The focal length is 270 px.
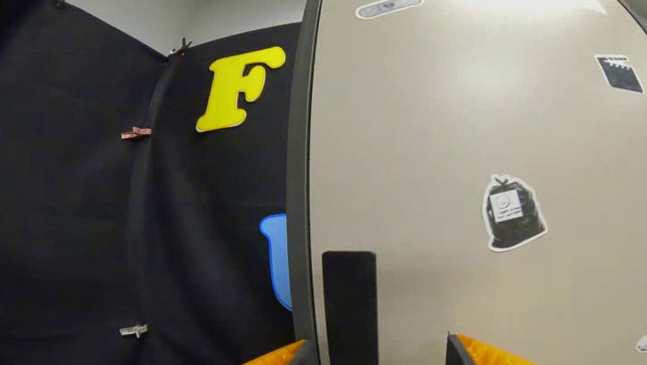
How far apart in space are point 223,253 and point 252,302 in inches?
5.70

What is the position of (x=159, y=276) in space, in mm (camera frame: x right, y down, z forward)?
(-478, 258, 593)

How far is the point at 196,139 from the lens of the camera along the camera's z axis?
578 mm

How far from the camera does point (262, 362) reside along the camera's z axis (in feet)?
0.32

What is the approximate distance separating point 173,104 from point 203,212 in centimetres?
35.1

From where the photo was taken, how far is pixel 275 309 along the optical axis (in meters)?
0.56

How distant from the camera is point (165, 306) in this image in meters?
0.57

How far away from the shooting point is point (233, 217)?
571 millimetres

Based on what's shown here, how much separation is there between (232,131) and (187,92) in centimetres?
23.3

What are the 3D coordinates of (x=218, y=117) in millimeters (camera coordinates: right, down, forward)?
(-263, -187, 601)

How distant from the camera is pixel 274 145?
58.2 cm

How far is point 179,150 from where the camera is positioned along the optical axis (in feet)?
1.89

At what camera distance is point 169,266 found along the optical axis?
59.4 centimetres

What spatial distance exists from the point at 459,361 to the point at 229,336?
64.3 cm
